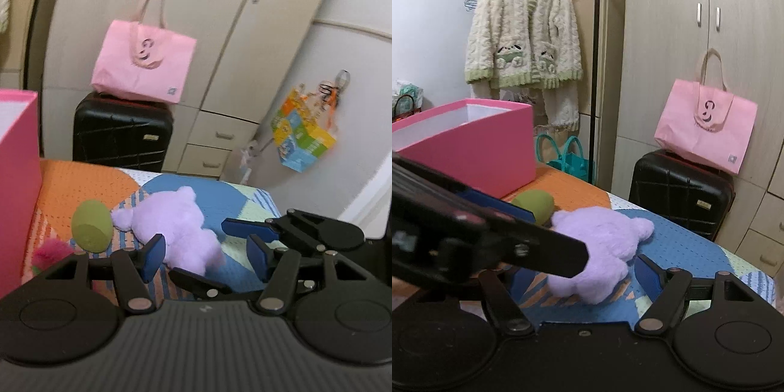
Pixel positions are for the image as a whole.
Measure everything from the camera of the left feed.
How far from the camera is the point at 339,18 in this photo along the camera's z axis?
1.925ft

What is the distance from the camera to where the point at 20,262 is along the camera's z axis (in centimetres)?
14.6

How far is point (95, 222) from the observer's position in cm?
17.8

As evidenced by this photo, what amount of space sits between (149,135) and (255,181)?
62.5 cm

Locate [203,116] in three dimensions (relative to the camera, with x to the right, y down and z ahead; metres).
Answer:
(0.033, -0.369, 1.003)

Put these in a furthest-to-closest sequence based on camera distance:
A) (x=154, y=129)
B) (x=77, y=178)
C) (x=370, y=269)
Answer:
(x=154, y=129) > (x=77, y=178) > (x=370, y=269)

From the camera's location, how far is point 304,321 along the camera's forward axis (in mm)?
50

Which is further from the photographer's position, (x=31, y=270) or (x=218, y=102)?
(x=218, y=102)

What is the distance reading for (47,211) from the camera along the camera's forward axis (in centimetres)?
20.2

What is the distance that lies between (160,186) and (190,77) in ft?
2.388

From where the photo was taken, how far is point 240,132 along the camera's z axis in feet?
3.681

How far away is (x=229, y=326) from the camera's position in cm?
5.1

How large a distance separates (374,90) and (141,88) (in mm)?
789

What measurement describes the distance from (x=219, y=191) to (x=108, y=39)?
66.4 cm

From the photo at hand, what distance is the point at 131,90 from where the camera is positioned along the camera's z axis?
67.6cm

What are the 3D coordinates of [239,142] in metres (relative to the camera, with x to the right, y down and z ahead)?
(0.236, -0.284, 1.167)

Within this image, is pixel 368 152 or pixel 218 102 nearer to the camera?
pixel 368 152
